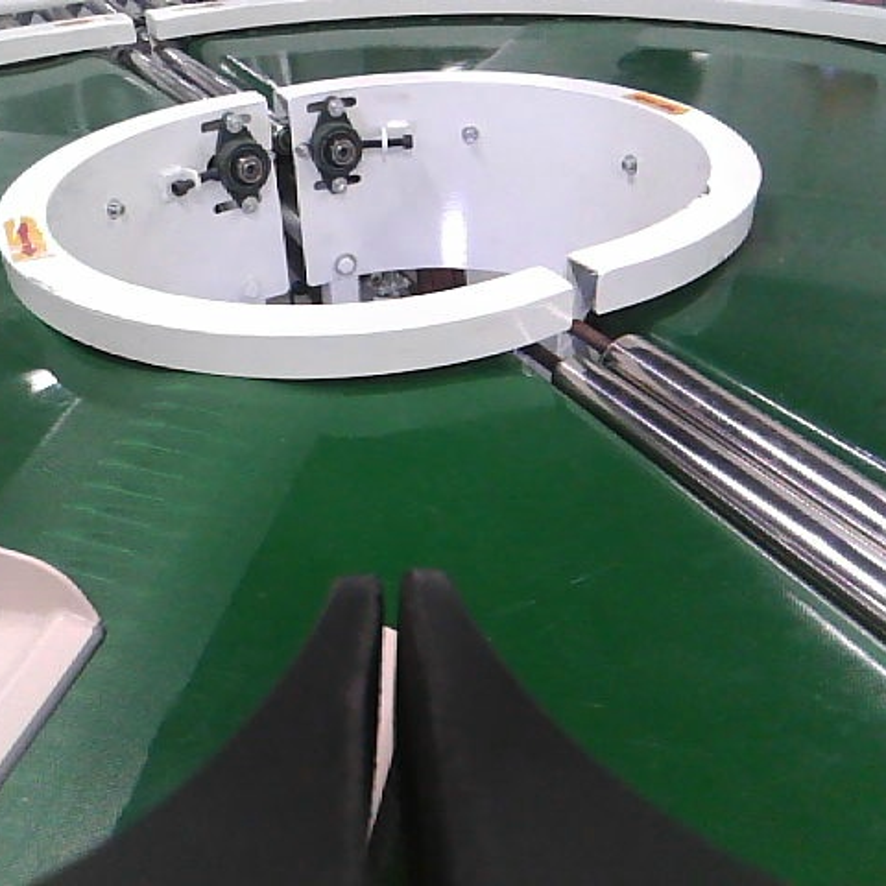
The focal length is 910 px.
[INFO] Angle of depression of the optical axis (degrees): 36
